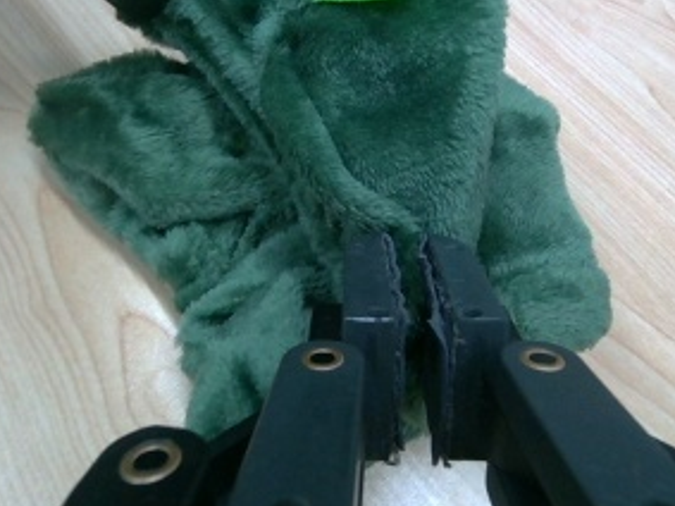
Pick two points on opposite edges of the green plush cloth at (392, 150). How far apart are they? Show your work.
Real span ≈ 12.8 cm
Opposite edges: (101, 219), (554, 112)
Span in the image = √((554 − 101)² + (219 − 112)²) = 465 px
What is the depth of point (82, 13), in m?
0.215
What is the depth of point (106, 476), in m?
0.054
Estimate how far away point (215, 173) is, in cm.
14.9
